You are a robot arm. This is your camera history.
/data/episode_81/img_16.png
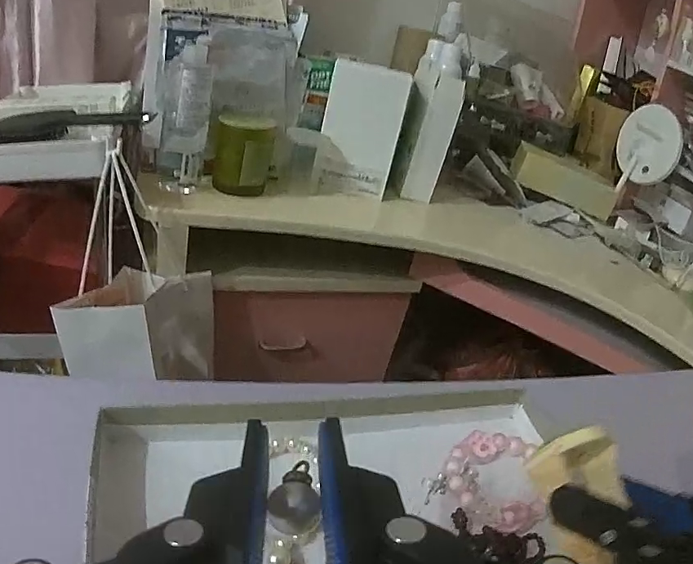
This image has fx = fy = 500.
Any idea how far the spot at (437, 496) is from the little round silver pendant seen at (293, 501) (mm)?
They're about 202 mm apart.
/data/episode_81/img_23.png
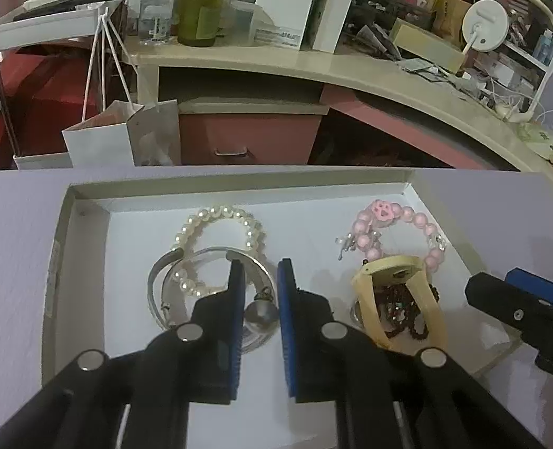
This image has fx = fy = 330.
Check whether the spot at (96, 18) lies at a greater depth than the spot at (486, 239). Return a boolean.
True
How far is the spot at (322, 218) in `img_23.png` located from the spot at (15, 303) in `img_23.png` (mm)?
The distance is about 235 mm.
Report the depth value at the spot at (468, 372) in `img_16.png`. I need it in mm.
Roughly 1034 mm from the viewpoint.
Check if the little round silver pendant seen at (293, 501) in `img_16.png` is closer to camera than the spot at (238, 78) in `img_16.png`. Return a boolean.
True
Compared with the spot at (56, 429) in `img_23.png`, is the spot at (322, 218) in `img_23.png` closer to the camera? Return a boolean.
False
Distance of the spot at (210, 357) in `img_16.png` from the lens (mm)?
Somewhere near 657 mm.
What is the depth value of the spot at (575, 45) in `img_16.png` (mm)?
Maybe 1047 mm.
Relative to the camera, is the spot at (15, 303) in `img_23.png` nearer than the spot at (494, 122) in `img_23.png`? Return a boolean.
True
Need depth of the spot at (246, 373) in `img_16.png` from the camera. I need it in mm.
Roughly 737 mm.
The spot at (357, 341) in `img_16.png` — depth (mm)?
Somewhere near 780 mm.
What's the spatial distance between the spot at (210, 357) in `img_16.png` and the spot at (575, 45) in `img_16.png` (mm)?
About 1095 mm apart.
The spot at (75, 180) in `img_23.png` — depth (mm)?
Close to 230 mm.
